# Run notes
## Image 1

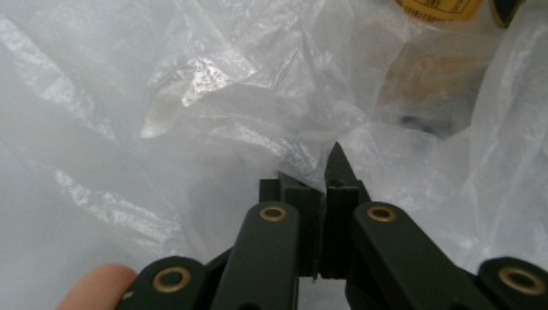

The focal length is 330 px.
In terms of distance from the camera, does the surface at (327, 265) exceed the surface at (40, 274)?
no
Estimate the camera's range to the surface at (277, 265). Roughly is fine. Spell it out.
six centimetres
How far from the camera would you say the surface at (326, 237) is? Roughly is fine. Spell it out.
eight centimetres
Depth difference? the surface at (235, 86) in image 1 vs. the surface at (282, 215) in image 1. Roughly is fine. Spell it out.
five centimetres
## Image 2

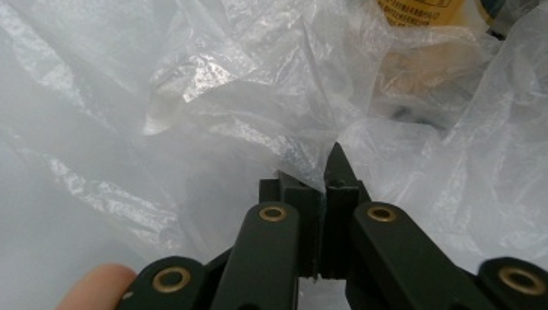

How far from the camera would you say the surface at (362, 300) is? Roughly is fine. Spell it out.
seven centimetres
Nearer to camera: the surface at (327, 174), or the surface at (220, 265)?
the surface at (220, 265)
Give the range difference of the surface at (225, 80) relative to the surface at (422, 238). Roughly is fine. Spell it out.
five centimetres
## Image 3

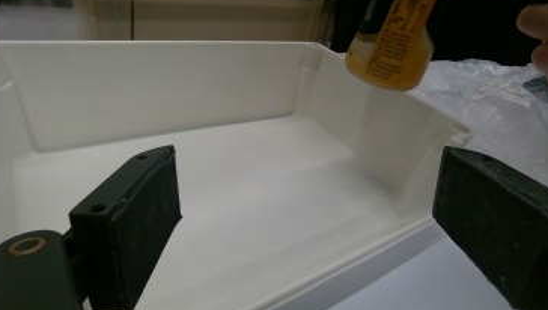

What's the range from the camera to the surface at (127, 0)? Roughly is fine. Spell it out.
one hundred thirty-three centimetres
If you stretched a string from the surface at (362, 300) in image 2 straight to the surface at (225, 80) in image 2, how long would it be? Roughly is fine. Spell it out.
eight centimetres
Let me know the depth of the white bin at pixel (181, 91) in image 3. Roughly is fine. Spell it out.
twenty-nine centimetres
